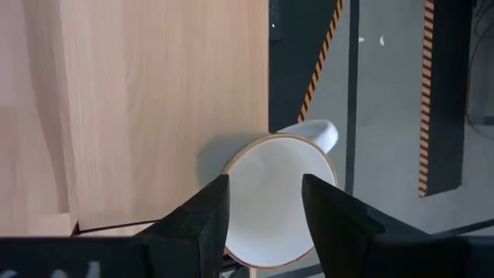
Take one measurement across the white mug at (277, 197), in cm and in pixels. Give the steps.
True span ≈ 9.4 cm
Endpoints: (265, 134), (290, 262)
Span in pixels = sqrt((290 - 265)^2 + (262 - 134)^2) = 130 px
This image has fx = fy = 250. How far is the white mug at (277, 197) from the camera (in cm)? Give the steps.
Depth = focal length * true span / span in pixels = 250 * 9.4 / 130 = 18.1 cm
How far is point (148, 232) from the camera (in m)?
0.061
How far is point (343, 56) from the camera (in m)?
1.509
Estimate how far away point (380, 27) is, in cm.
159.2
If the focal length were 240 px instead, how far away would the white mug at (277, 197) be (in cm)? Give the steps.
Depth = focal length * true span / span in pixels = 240 * 9.4 / 130 = 17.4 cm
